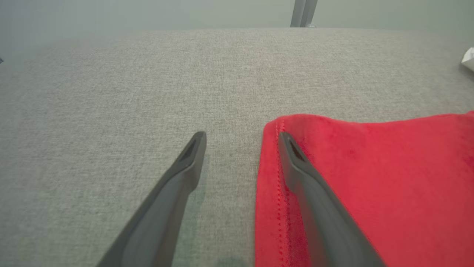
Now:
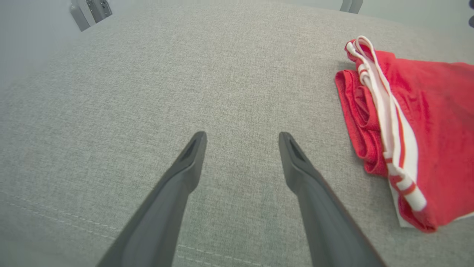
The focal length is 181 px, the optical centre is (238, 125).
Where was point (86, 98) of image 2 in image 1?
out of view
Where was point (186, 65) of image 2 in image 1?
out of view
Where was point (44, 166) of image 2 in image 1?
out of view
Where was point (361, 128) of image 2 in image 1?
moved
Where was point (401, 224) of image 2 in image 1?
out of view
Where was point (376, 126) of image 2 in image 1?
moved
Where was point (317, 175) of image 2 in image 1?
on the gripper
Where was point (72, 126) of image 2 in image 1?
out of view
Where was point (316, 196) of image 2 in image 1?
on the gripper
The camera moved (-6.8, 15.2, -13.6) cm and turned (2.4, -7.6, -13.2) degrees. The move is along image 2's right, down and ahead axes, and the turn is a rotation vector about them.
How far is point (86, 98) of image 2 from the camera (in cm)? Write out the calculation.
Match in image 1: out of view, so can't triangulate
Depth ~ 17.3 cm
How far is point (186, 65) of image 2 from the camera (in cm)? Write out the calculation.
Match in image 1: out of view, so can't triangulate
Depth ~ 20.3 cm
